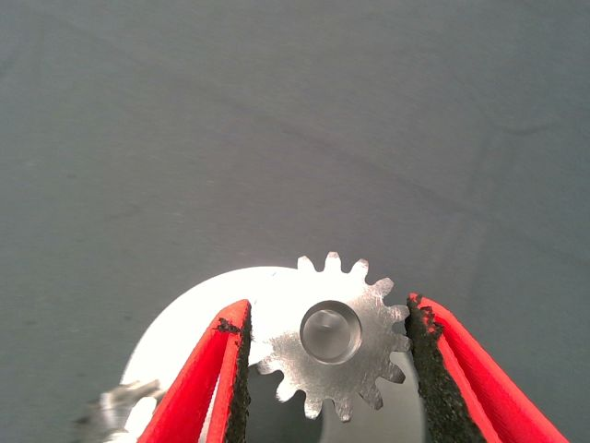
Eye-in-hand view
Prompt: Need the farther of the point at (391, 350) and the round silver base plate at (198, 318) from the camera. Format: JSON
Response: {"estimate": "round silver base plate at (198, 318)"}

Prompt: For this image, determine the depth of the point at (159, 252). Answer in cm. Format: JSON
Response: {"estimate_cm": 18.2}

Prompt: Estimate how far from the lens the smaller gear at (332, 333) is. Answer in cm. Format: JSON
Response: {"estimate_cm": 9.4}

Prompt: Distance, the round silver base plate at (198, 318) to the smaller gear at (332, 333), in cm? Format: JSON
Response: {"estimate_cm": 9.5}

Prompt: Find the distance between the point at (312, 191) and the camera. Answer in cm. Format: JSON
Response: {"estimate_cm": 19.0}

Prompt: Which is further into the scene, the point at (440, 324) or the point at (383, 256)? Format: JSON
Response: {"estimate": "point at (383, 256)"}

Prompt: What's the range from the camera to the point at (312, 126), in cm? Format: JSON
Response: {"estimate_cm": 19.7}

